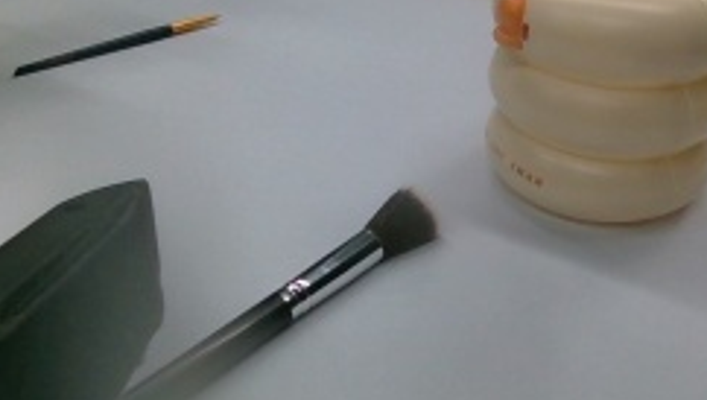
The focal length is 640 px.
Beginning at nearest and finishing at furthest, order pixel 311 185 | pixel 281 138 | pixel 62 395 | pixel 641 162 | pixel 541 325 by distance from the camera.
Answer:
1. pixel 62 395
2. pixel 541 325
3. pixel 641 162
4. pixel 311 185
5. pixel 281 138

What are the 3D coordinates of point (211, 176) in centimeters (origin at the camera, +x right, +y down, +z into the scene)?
(-6.9, -1.2, 31.7)

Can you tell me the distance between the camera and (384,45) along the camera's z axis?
0.44m

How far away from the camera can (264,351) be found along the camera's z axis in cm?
22.4

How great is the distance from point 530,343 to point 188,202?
16.6 cm

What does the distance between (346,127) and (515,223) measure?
0.12 meters

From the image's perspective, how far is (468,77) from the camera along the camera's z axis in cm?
39.0

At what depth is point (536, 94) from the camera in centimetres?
24.7

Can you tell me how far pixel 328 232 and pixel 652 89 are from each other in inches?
5.60

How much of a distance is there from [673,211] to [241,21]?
0.35m

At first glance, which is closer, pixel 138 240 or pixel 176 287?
pixel 138 240

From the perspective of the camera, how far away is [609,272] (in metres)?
0.24

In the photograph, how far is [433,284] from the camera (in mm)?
245

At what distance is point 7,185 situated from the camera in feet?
1.05

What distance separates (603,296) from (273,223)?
0.457 feet

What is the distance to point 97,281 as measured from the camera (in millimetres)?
74

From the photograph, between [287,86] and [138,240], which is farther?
[287,86]

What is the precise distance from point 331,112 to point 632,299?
19.6cm

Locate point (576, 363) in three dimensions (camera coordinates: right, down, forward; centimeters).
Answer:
(7.4, 5.4, 20.9)

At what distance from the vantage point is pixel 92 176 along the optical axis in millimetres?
322

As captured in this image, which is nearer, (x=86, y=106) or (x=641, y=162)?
(x=641, y=162)

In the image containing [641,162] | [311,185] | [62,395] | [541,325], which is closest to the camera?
[62,395]

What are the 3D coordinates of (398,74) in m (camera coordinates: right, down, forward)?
(0.029, -0.080, 0.398)
